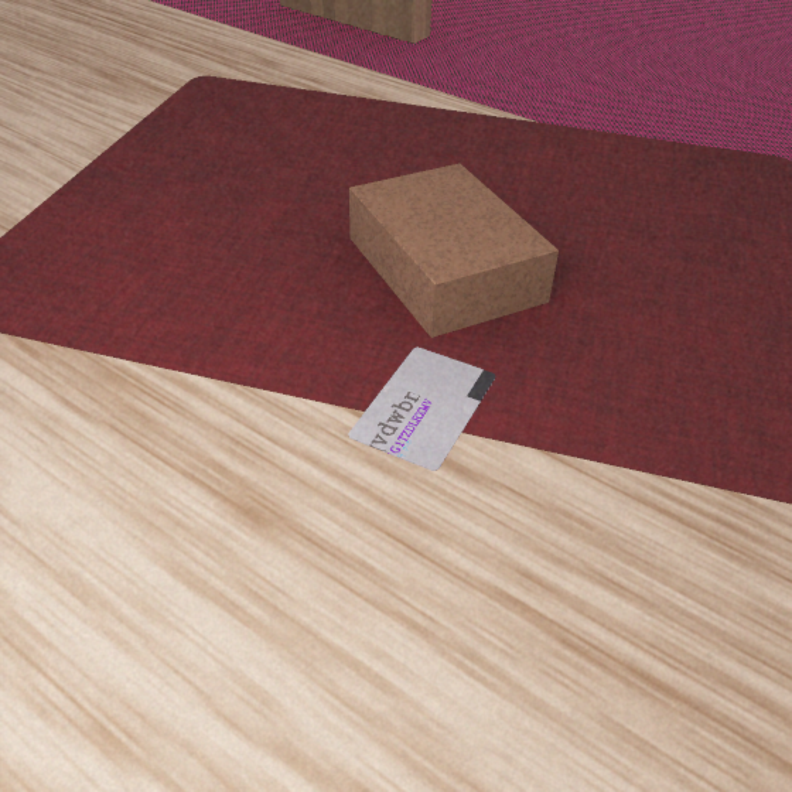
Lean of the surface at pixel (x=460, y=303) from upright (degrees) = 0°
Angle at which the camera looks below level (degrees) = 44°
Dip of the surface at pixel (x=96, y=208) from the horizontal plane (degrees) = 0°
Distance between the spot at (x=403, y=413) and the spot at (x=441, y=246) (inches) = 4.6 in
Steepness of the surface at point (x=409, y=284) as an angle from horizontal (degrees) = 90°
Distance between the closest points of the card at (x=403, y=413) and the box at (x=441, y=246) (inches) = 0.5 in
